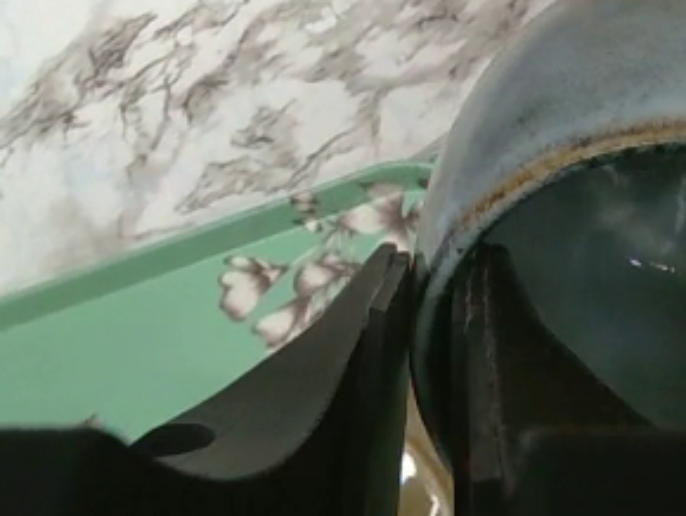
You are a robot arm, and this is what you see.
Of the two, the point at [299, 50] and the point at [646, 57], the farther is the point at [299, 50].
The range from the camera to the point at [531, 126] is 4.6 inches.
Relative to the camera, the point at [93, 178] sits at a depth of 18.6 inches.
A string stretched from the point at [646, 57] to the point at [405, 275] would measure 1.7 inches.
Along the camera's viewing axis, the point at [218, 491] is 1.6 inches out.
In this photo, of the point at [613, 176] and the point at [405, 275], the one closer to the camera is the point at [405, 275].
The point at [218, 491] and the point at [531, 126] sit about 3.4 inches from each other.
